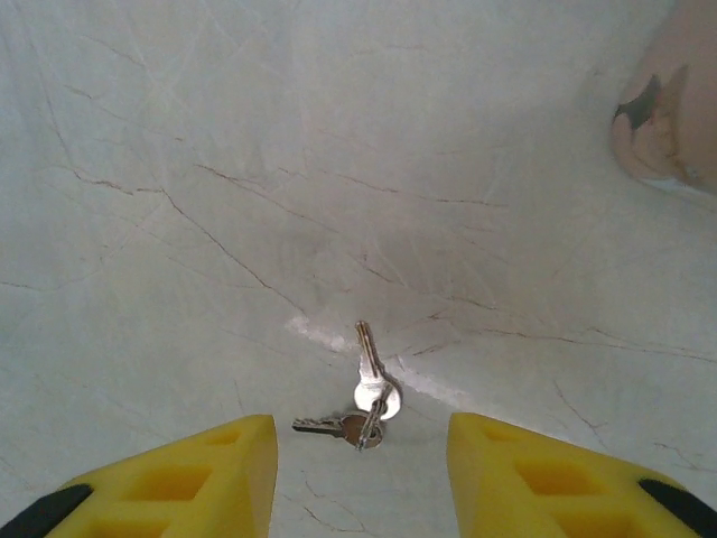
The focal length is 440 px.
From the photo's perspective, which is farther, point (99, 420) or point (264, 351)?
point (99, 420)

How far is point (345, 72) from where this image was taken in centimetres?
11.2

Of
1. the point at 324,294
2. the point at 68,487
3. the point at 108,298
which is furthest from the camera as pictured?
the point at 108,298

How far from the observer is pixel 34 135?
14.8 cm

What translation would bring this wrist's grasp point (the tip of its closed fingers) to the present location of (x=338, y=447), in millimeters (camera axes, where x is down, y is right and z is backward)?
(21, -6, -47)

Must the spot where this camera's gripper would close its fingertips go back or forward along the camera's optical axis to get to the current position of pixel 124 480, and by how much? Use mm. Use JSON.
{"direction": "back", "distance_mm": 27}

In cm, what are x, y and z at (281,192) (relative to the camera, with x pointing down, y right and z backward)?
(-2.2, -2.0, -12.5)

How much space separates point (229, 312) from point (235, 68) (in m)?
0.072

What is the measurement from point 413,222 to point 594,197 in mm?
43

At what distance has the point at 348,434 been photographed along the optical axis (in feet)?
0.447

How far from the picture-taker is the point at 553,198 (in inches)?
4.11

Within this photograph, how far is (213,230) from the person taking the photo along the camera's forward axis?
13.5 centimetres

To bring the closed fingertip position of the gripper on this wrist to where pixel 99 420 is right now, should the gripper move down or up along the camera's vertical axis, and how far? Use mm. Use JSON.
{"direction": "down", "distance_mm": 24}

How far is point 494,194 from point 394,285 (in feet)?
0.116

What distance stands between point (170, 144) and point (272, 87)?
3.8 cm

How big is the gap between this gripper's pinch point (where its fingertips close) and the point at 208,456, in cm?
3.3

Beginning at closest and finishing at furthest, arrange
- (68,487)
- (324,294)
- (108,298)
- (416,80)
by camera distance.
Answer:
(68,487)
(416,80)
(324,294)
(108,298)

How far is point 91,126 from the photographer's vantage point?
0.140 metres

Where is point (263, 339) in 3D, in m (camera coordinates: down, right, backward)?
(0.022, -0.028, -0.139)

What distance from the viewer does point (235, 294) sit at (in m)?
0.138

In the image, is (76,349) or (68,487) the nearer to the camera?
(68,487)

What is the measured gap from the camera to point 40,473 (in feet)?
0.629

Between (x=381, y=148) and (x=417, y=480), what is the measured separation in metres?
0.099

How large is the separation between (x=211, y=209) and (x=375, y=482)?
10.0cm

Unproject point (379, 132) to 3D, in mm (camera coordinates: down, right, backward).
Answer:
(-35, 7, -113)

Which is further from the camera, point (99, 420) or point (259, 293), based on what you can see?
point (99, 420)

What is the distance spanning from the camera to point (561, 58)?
97 millimetres
